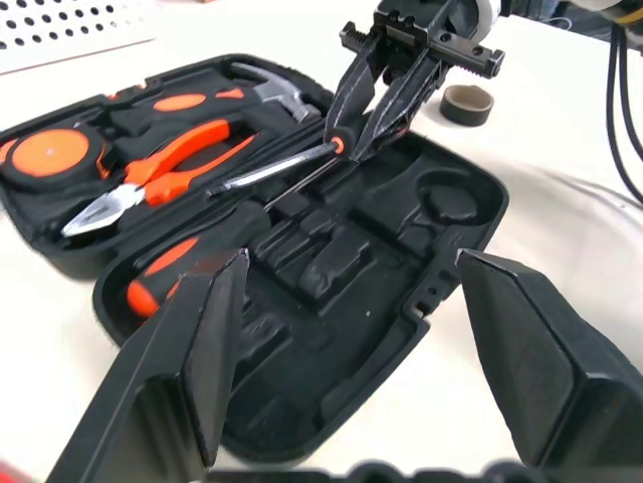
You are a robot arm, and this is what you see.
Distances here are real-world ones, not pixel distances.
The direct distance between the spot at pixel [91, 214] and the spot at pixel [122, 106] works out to 11 cm.
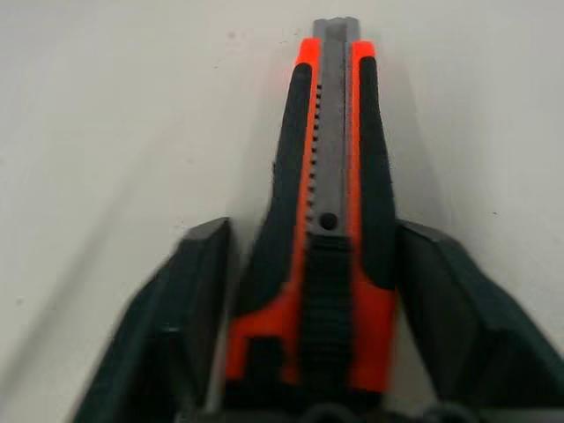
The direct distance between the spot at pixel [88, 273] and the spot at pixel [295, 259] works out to 7 cm.
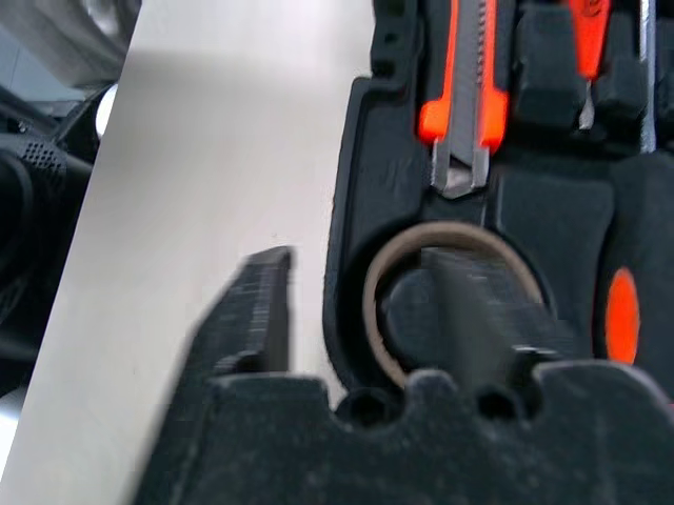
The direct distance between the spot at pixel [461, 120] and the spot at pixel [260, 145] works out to 8 cm.
